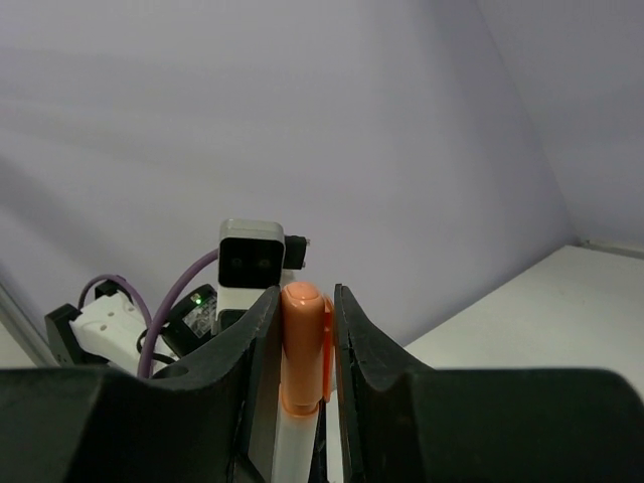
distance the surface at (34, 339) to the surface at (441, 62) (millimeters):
884
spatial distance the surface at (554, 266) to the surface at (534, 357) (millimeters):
274
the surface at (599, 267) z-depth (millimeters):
714
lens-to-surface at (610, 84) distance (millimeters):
612
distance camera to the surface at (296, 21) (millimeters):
705
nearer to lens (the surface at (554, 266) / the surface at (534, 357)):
surface at (534, 357)
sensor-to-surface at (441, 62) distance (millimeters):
755
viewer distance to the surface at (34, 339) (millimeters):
671
